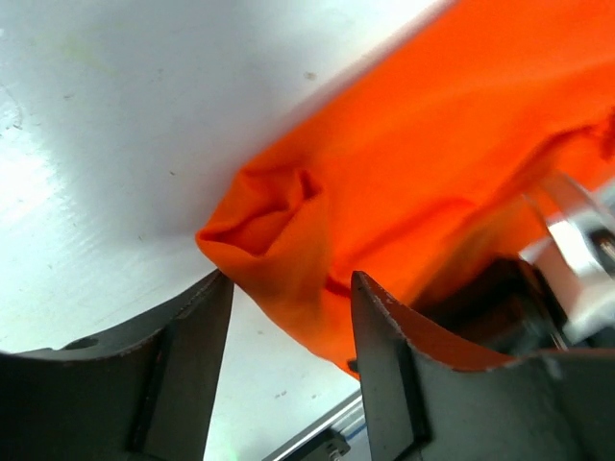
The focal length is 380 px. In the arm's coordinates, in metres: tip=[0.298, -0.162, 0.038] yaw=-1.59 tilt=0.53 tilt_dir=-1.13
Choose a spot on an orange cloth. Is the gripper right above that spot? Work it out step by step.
Orange cloth: at (385, 186)
Going straight down, the gripper lands at: (280, 261)
Gap right in the image: about 0.066 m
Gap up in the image: about 0.009 m
Image right, in the arm's axes = (cos(yaw), sin(yaw)) = (cos(-1.59), sin(-1.59)) = (-0.019, -1.000)
Image up, in the arm's axes = (-sin(yaw), cos(yaw)) = (1.000, -0.019)
Move = gap right * image right + gap up * image up = 0.066 * (-0.019, -1.000) + 0.009 * (1.000, -0.019) = (0.008, -0.066) m
Goal = tip + move = (0.298, -0.162) + (0.008, -0.066) = (0.306, -0.228) m
Distance to move = sqrt(0.008^2 + (-0.066)^2) = 0.066 m
Lined up (within 0.02 m)? 0.066 >= 0.02, so no
